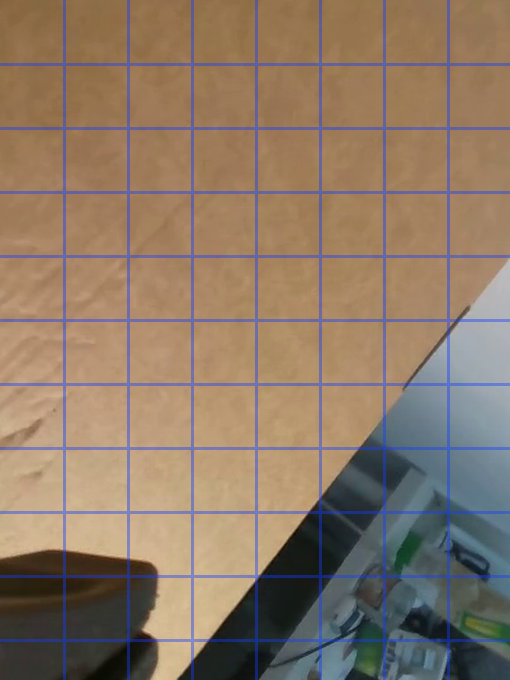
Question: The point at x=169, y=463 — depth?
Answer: 227mm

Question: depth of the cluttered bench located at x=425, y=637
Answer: 1478mm

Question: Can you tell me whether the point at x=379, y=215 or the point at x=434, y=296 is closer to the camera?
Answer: The point at x=379, y=215

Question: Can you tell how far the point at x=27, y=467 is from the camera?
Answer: 186mm

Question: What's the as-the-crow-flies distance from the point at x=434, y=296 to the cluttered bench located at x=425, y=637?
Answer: 1332mm

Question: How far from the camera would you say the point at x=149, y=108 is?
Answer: 165mm

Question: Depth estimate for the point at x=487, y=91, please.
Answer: 267mm

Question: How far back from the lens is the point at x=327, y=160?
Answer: 219mm

